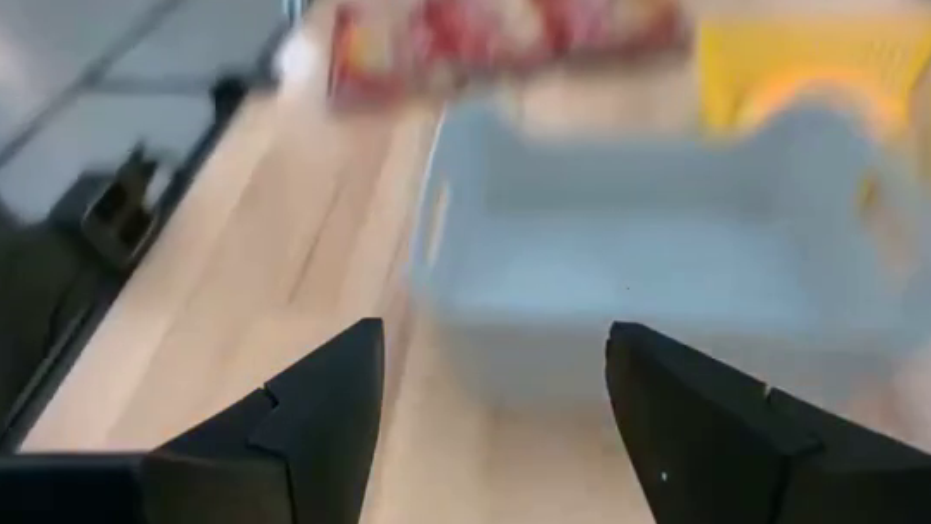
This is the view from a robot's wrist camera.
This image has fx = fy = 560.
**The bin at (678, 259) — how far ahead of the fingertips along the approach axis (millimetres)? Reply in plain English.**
Still 183 millimetres.

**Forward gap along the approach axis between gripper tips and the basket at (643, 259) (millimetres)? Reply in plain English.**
186 millimetres forward.

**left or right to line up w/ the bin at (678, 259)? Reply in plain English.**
Right, no doubt.

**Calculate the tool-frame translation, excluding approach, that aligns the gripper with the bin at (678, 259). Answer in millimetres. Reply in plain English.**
In the gripper's own frame, pointing the fingers straight at the bin at (678, 259) calls for a shift of 119 millimetres right and 58 millimetres down.

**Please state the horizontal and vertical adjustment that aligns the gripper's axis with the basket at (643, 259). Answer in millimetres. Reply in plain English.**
It's 101 millimetres right and 59 millimetres down in the gripper's frame.

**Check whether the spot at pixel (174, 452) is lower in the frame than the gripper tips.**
Yes.

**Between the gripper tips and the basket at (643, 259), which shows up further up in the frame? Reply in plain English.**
The basket at (643, 259) is further up in the frame.

